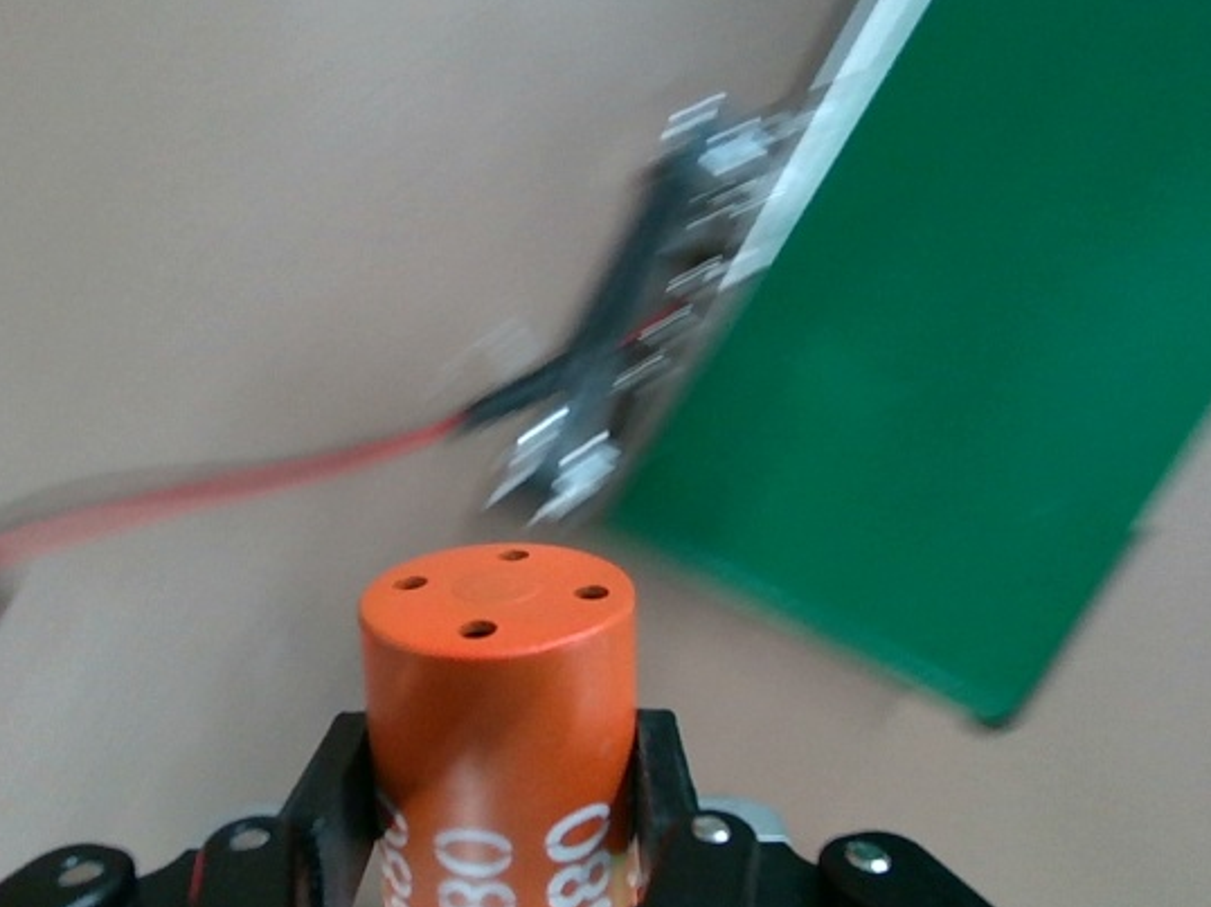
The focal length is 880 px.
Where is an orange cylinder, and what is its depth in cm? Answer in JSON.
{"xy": [496, 644], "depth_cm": 12.7}
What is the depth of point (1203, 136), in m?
0.235
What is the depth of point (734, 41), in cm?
27.8
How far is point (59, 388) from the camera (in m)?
0.268
